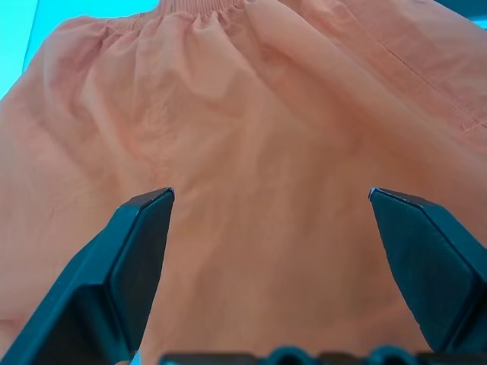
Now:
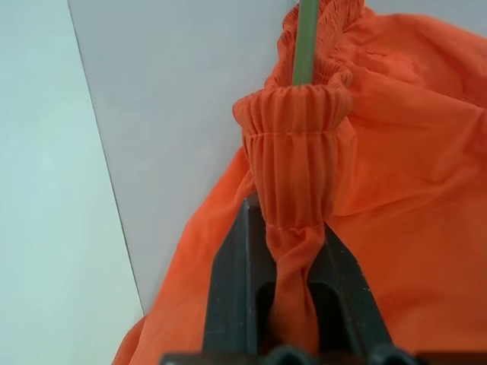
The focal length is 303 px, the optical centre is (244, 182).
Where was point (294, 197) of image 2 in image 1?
moved
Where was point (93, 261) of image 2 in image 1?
out of view
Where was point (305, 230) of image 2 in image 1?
moved
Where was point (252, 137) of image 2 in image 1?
moved
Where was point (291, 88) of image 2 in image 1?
moved
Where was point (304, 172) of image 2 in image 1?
moved
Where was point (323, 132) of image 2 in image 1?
moved
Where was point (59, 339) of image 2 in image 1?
out of view
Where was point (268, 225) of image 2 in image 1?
moved
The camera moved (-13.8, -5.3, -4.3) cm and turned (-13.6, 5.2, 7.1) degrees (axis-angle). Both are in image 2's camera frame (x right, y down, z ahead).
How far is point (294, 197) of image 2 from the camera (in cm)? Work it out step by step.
Match in image 1: it moved, so can't triangulate
Depth by eye ~ 6.4 cm
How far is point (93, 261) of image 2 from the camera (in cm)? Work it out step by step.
Match in image 1: out of view, so can't triangulate
Depth by eye ~ 34.1 cm
